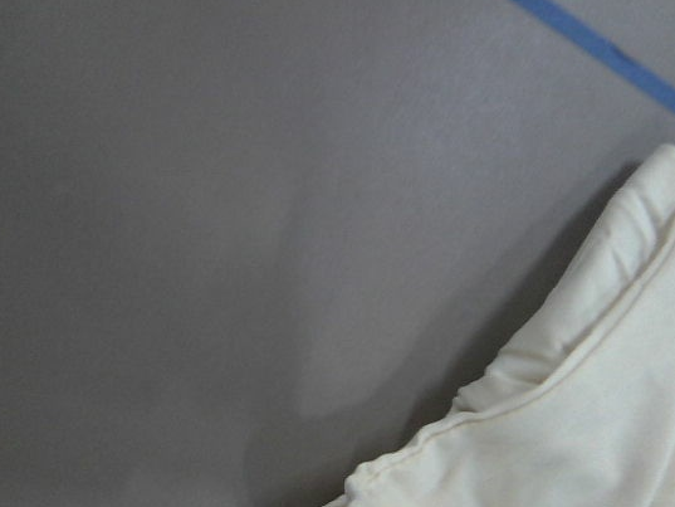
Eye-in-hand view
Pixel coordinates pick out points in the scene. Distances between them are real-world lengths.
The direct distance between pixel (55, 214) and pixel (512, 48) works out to 17 cm.
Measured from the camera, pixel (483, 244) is 21 cm away.
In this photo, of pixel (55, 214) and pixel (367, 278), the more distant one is pixel (367, 278).
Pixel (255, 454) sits 18 cm from the camera.
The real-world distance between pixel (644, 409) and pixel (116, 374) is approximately 19 cm.
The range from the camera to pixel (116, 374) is 17 cm.
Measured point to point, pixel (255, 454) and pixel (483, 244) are 11 cm apart.
